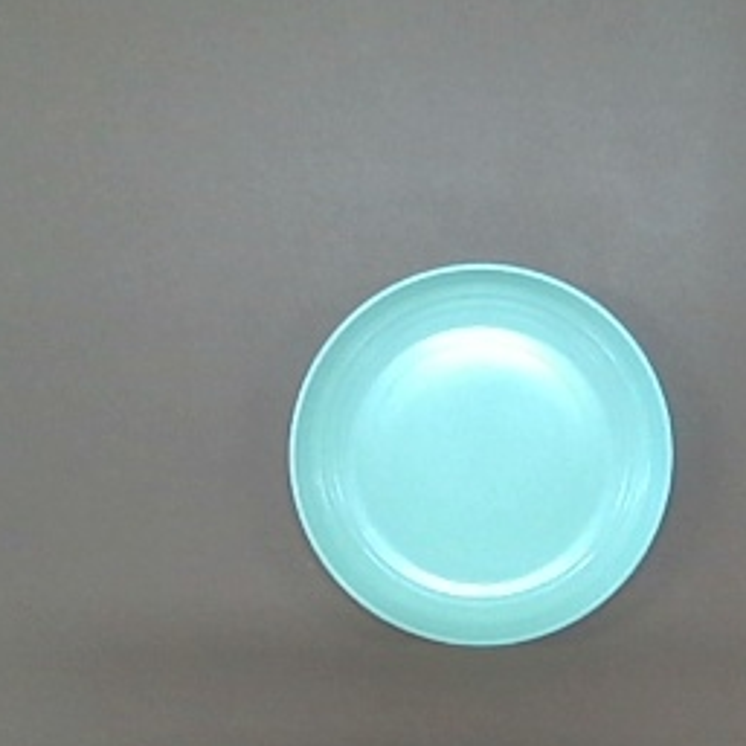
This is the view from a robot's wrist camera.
Input: Edge to edge, how wide is the blue plate @ (480, 439), in centimeters?
Output: Maybe 19.6 centimeters.
